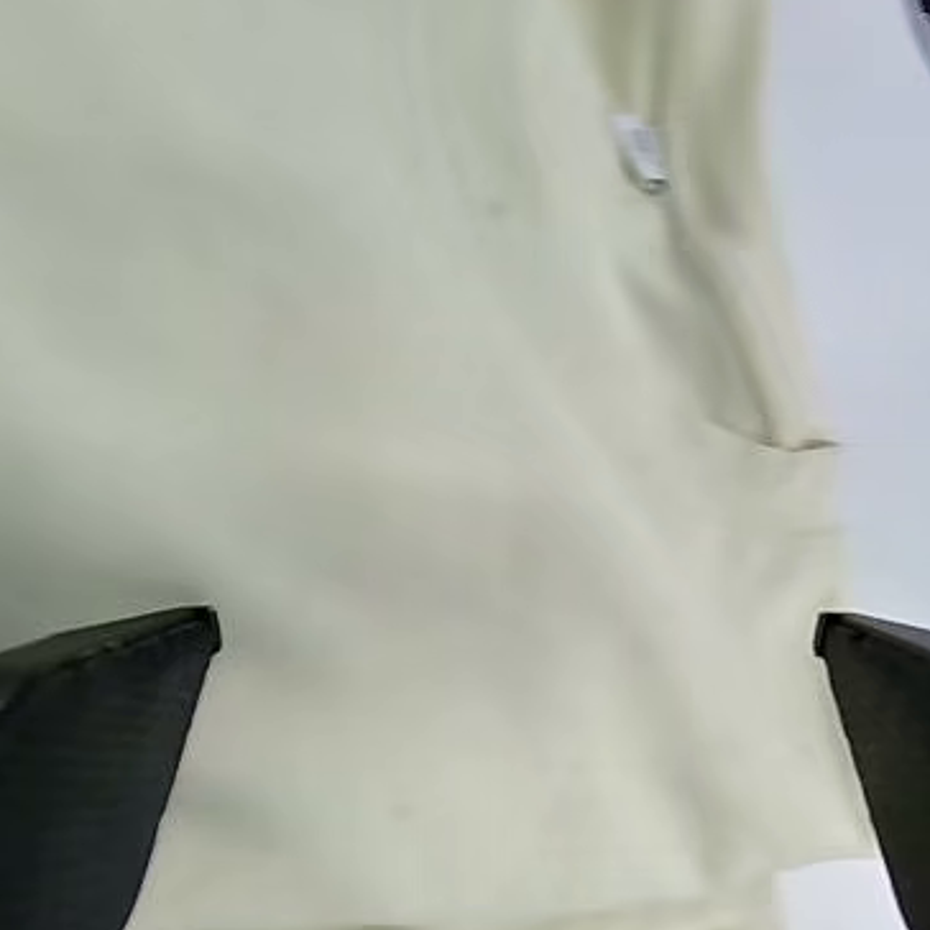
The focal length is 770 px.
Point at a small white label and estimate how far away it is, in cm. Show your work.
Pixel: (637, 139)
Edges: (631, 116), (654, 192)
Span in pixels = √((654 - 631)² + (192 - 116)²) = 79 px
Physical span ≈ 1.8 cm
Depth = focal length × physical span / span in pixels = 770 × 1.8 / 79 = 17.5 cm
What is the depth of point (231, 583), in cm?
11.3
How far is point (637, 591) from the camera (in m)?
0.17
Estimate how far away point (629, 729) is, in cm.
16.4
